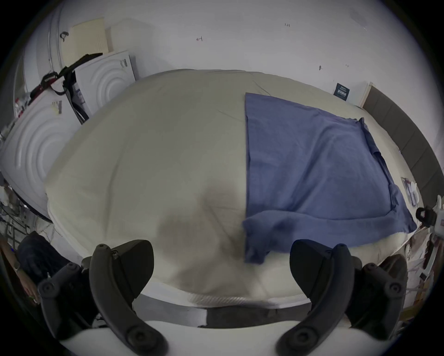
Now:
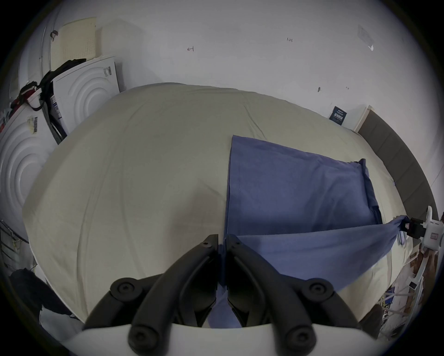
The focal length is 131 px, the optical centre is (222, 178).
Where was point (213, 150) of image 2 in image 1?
[233, 101]
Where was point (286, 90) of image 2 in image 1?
[289, 69]
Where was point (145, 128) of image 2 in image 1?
[176, 94]
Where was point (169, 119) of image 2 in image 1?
[194, 88]
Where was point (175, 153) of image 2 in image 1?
[205, 103]
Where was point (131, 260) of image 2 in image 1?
[174, 159]
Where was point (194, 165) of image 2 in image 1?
[221, 107]
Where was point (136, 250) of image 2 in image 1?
[180, 152]
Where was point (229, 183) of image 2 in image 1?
[248, 115]
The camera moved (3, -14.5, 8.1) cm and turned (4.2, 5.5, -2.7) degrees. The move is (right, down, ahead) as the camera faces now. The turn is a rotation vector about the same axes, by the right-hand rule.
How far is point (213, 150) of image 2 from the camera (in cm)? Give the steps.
In image 1: (233, 101)
Lens distortion: too large to triangulate
Depth ≈ 29.2 cm
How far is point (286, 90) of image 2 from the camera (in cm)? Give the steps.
In image 1: (289, 69)
Lens distortion: too large to triangulate
Depth ≈ 75.7 cm
